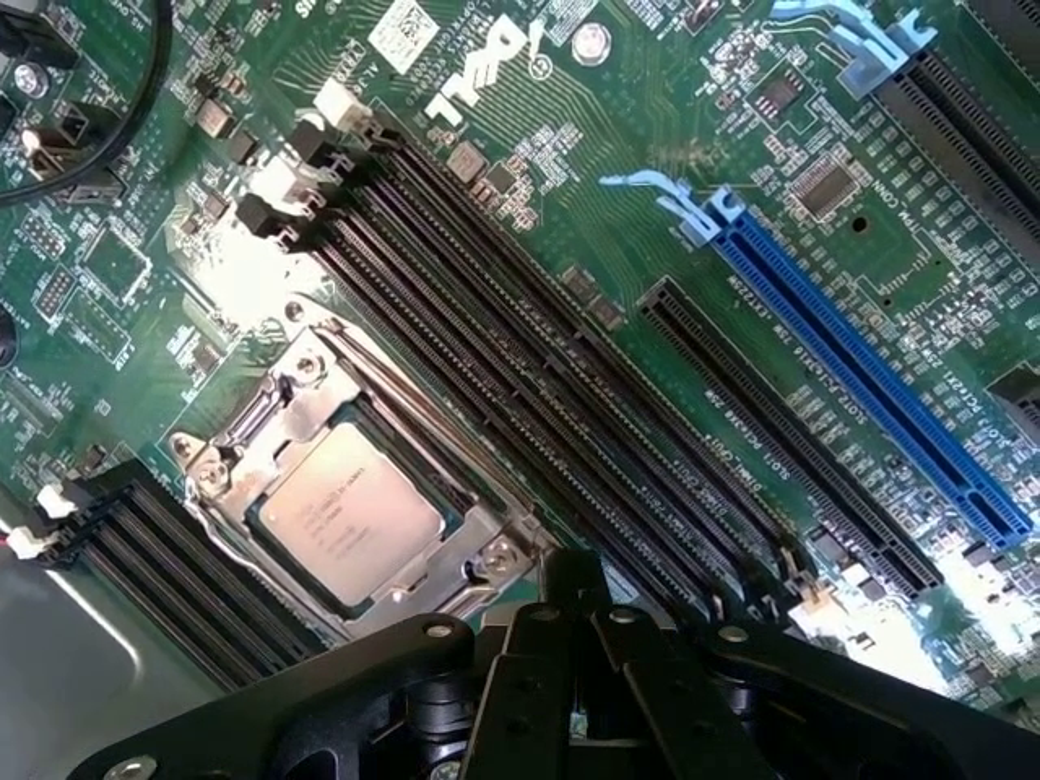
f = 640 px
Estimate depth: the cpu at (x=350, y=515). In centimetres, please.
16.9 cm.
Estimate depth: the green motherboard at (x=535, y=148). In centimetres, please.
14.1 cm.
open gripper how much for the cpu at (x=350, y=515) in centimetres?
4.0 cm.
